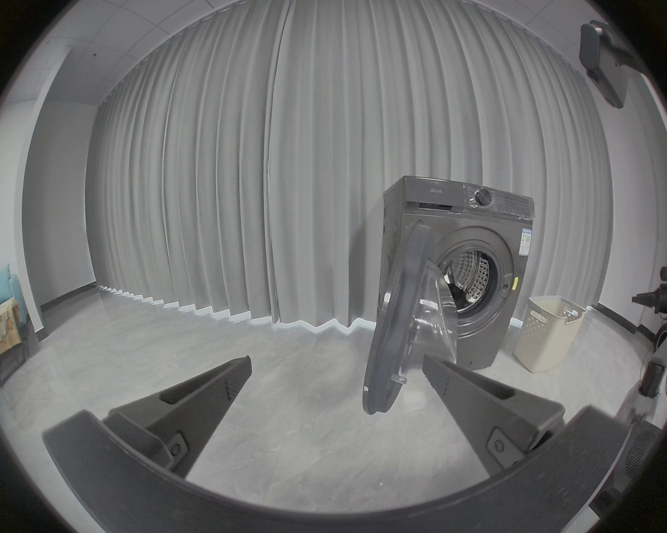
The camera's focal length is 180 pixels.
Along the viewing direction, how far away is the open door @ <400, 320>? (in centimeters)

That's 25 centimeters.

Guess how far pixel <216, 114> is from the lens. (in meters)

It's 0.87 meters away.

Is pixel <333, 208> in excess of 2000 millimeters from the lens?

no

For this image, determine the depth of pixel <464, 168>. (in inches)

Roughly 34 inches from the viewpoint.

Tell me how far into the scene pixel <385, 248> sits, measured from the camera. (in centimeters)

Close to 88 centimeters.

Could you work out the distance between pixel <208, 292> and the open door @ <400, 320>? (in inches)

Straight line: 55 inches.

